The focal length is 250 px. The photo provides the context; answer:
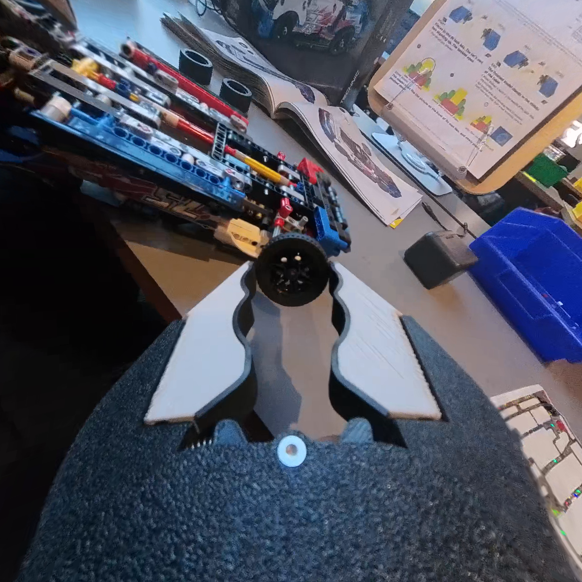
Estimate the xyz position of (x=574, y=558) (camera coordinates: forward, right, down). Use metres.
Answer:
(0.187, 0.214, 0.201)

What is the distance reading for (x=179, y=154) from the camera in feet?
0.49

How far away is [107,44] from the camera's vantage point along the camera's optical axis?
30.7 cm

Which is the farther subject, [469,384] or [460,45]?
[460,45]

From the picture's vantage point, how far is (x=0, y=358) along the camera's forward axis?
180 millimetres

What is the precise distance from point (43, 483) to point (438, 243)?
15.68 inches

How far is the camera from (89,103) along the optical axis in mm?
132

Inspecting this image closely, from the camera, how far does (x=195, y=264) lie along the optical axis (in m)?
0.19

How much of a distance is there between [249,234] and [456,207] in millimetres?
613

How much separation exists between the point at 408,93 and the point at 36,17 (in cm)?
57.8

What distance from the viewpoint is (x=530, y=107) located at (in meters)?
0.45

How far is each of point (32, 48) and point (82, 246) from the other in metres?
0.14

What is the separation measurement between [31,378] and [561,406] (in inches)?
21.13

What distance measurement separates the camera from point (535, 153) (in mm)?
457

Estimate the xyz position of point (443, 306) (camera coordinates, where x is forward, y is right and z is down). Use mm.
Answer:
(313, 193, 19)

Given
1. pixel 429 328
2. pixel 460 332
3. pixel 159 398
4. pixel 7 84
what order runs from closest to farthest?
1. pixel 159 398
2. pixel 7 84
3. pixel 429 328
4. pixel 460 332

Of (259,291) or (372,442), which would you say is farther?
(259,291)

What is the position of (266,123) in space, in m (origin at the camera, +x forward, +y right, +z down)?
(0.384, -0.036, -0.257)

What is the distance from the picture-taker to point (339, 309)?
0.10m

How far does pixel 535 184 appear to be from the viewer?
1277mm

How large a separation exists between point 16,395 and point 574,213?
2.35 m

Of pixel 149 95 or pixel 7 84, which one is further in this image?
pixel 149 95

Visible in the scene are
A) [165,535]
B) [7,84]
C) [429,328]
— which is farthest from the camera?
[429,328]
